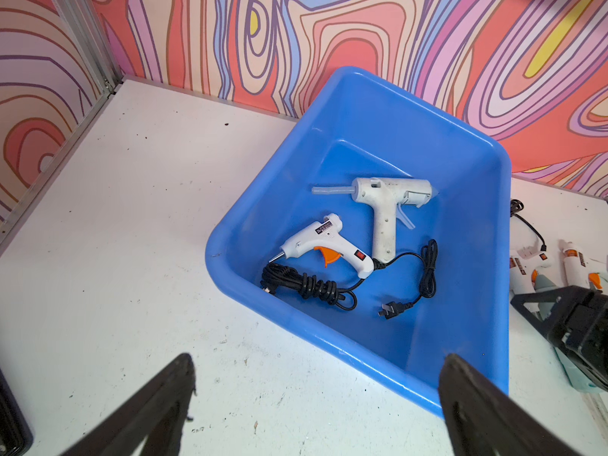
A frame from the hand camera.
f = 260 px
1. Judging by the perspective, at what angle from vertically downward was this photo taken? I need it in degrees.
30°
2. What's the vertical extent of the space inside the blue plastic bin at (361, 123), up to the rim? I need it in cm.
13 cm
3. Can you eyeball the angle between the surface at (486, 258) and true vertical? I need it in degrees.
8°
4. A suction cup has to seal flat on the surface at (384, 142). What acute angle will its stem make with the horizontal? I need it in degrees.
9°
